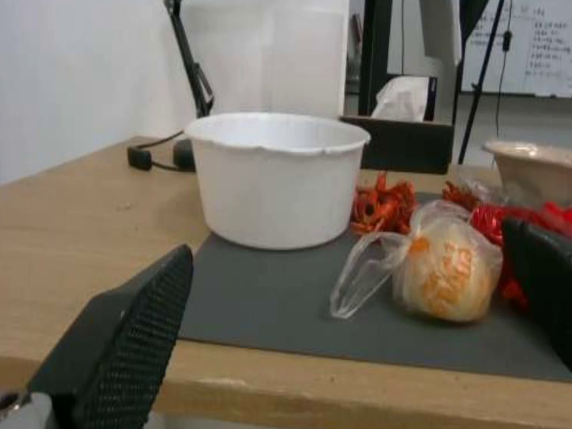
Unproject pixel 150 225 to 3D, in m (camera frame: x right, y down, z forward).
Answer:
(-0.160, 0.011, 0.455)

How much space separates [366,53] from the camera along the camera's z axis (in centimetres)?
102.3

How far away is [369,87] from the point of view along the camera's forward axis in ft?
3.06

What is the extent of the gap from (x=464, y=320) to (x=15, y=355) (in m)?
0.32

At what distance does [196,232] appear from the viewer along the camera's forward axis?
17.48 inches

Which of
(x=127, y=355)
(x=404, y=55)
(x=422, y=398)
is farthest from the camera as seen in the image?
(x=404, y=55)

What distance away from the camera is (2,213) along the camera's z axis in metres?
0.48

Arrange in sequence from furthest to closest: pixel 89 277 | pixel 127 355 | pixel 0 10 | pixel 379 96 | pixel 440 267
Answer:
pixel 0 10 → pixel 379 96 → pixel 89 277 → pixel 440 267 → pixel 127 355

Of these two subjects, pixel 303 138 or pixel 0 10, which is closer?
pixel 303 138

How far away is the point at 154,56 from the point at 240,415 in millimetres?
767

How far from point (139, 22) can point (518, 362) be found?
2.846ft

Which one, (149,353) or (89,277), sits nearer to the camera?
(149,353)

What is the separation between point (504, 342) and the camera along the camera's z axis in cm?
27.4

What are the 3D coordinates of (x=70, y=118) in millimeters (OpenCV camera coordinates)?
(-512, -173, 922)

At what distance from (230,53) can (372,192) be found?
18.73 inches

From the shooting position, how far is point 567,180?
493 millimetres

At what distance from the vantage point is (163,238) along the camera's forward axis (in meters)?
0.43

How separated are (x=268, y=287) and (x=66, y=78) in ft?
2.62

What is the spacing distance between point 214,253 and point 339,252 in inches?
5.23

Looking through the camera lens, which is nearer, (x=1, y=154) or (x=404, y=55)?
(x=1, y=154)

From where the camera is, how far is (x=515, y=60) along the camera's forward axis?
232.4 centimetres

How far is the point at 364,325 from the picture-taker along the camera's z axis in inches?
11.49

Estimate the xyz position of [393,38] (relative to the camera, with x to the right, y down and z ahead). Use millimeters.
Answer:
(750, -915, 2535)
